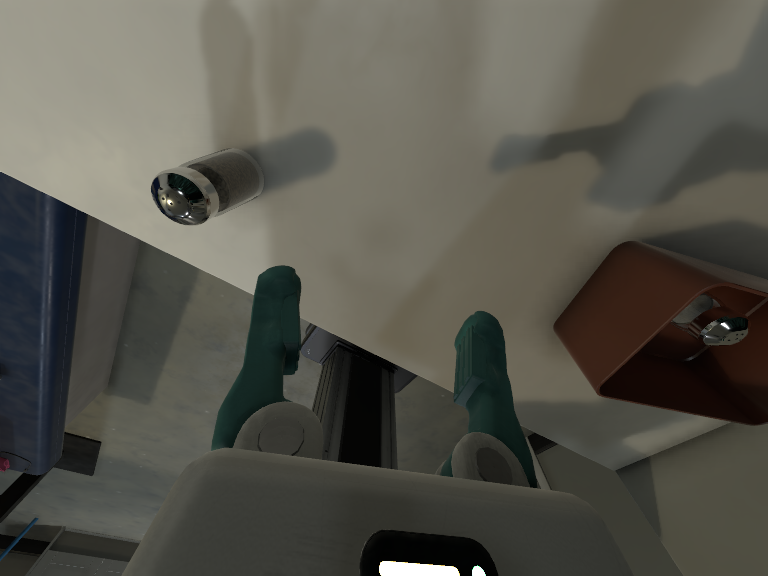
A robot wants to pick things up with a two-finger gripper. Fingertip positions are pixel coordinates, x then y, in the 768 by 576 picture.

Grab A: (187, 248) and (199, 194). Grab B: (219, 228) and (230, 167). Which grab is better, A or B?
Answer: B

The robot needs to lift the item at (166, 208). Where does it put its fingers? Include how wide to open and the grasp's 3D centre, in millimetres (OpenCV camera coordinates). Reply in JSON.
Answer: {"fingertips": [[173, 146], [229, 228]], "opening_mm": 55, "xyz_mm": [-122, -66, 182]}

